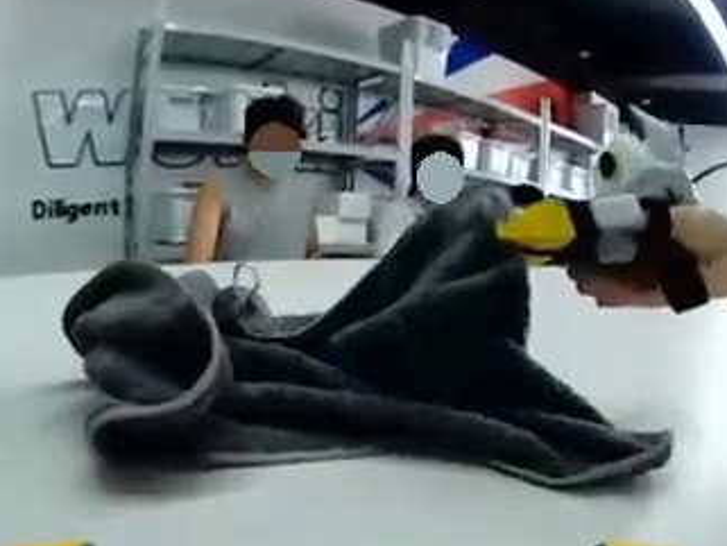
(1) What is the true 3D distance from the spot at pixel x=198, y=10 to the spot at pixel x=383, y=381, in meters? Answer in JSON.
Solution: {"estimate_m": 2.922}
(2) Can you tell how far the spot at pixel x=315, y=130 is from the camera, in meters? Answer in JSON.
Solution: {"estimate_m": 3.049}
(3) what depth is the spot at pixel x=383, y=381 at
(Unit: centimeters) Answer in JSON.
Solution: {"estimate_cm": 32.3}
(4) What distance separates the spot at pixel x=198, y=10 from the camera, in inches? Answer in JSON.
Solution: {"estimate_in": 97.5}
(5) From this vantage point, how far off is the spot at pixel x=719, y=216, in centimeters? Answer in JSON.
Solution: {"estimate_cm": 26.6}
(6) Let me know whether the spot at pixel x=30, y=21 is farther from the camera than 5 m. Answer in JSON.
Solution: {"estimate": false}
